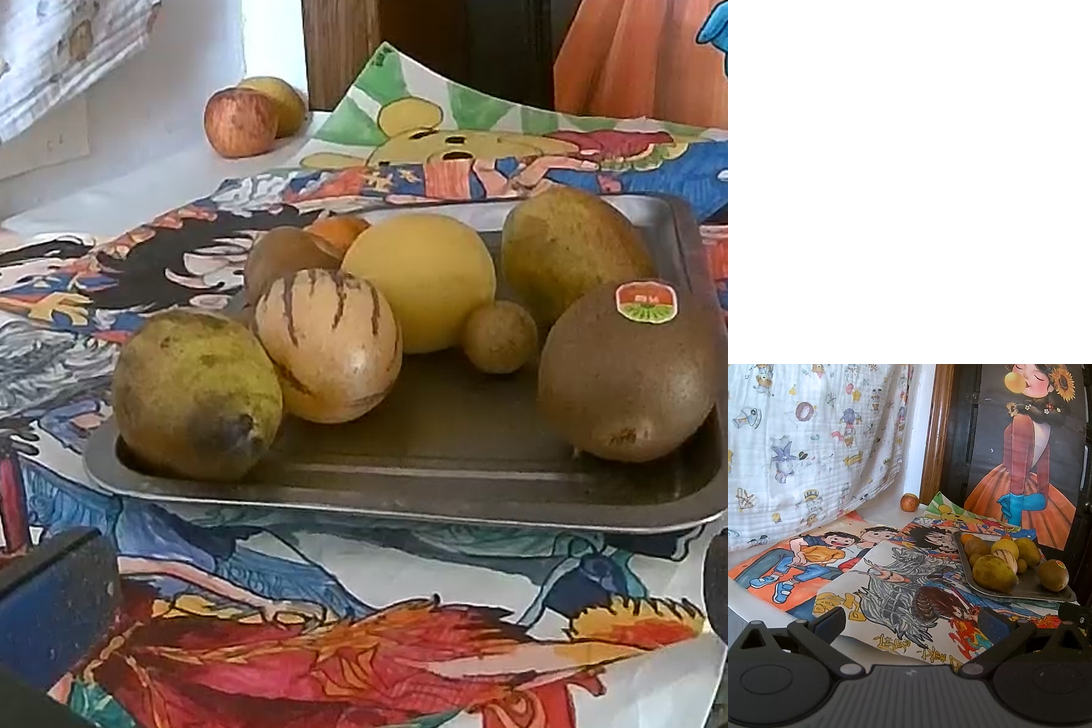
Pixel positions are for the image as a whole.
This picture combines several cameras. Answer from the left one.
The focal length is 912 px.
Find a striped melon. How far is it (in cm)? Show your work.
Position in the image: (328, 345)
Endpoints: (303, 269), (363, 416)
Size in the image = √((363 − 303)² + (416 − 269)²) = 159 px
True size ≈ 5.3 cm
Depth = focal length × true size ÷ size in the image = 912 × 5.3 ÷ 159 = 30.4 cm
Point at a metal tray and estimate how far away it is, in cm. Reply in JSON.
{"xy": [462, 464], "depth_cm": 27.9}
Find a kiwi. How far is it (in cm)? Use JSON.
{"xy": [632, 373], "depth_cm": 25.0}
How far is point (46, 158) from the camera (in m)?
0.633
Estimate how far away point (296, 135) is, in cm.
80.3
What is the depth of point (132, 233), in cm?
54.1
